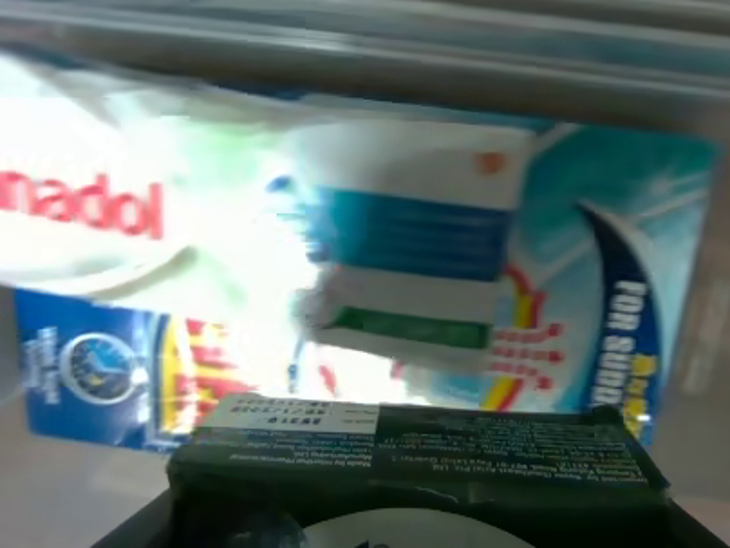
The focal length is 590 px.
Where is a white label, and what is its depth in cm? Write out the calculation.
Location: (246, 409)
Edge pixels: (216, 410), (377, 418)
Span in the image = √((377 - 216)² + (418 - 410)²) = 161 px
Physical span ≈ 2.4 cm
Depth = focal length × physical span / span in the image = 590 × 2.4 / 161 = 8.8 cm
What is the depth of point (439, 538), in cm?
7.2
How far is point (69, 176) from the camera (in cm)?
11.2
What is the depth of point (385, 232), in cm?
11.0
